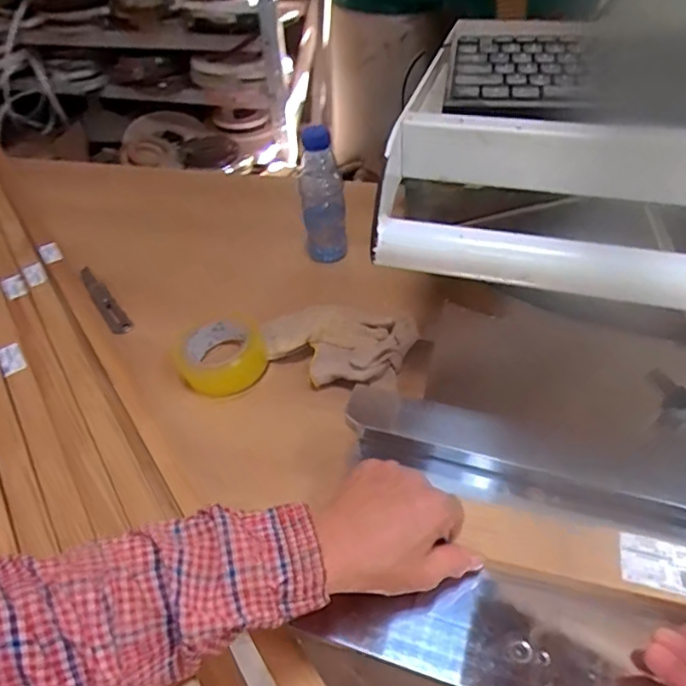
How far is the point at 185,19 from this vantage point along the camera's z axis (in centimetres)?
202.1

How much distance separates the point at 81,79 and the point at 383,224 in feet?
8.363

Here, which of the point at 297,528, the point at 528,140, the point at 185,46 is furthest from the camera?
the point at 185,46

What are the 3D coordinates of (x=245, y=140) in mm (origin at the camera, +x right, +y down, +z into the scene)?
(-461, -956, 2578)

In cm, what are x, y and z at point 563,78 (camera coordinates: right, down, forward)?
(18.2, -21.8, 45.3)

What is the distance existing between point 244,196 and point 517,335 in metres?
1.344

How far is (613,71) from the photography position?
0.445 metres

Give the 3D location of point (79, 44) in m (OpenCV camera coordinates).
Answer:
(-0.986, -1.116, 2.035)

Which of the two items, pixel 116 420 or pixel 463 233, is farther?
pixel 116 420

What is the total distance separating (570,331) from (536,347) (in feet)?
0.428

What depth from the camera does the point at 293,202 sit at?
1.073 m

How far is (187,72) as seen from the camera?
220.6cm

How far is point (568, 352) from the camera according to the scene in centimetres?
198.7

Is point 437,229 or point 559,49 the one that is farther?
point 559,49

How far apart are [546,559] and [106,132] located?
8.891 feet

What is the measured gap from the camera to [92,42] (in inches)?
79.00

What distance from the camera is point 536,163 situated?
421mm

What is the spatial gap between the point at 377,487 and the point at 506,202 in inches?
22.40

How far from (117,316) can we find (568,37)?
668 mm

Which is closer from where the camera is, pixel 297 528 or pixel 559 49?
pixel 297 528

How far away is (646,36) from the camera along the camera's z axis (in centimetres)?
46.6

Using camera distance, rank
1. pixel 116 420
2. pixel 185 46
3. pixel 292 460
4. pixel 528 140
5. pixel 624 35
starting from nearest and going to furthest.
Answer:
pixel 528 140
pixel 624 35
pixel 292 460
pixel 116 420
pixel 185 46

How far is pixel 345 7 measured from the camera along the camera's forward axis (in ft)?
6.307
